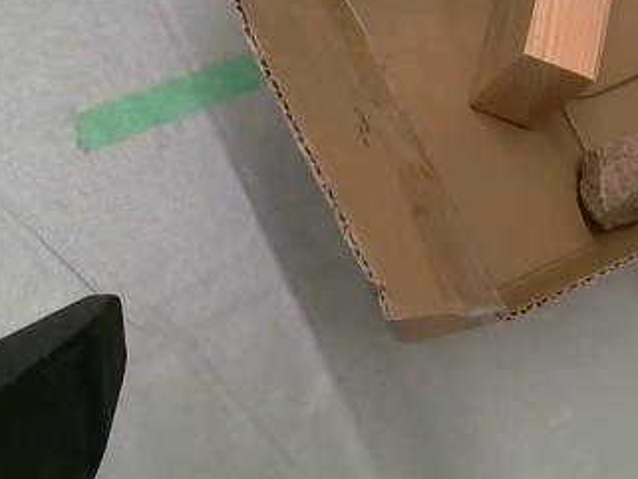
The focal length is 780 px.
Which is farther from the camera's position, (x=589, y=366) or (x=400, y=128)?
(x=589, y=366)

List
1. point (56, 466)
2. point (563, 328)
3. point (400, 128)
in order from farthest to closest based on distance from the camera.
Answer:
point (563, 328) > point (400, 128) > point (56, 466)

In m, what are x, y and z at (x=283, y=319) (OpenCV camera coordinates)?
(-0.016, 0.036, 0.360)

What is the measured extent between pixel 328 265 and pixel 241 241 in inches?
1.67

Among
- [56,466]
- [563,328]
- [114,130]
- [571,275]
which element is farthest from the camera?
[563,328]

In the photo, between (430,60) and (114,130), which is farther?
(430,60)

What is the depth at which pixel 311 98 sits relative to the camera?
219 millimetres

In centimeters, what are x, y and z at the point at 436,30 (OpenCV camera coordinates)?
(6.1, -10.9, 40.0)

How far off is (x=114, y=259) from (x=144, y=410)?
0.067 m

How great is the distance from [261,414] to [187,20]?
19.2cm

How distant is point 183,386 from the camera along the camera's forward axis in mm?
344

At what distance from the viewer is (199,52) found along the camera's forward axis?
37.9 cm

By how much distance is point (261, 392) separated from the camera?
0.351 metres

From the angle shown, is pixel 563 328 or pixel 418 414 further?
pixel 563 328

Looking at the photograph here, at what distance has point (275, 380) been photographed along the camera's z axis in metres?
0.353

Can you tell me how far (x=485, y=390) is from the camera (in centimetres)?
37.2

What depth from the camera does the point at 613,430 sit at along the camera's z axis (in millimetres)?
380

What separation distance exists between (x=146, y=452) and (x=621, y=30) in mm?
327

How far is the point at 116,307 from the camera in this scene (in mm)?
110

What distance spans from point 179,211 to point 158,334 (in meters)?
0.057

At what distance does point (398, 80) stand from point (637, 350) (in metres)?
0.182

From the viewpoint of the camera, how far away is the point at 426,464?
35.9cm

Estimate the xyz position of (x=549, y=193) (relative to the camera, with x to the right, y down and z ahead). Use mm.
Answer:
(118, -24, 395)
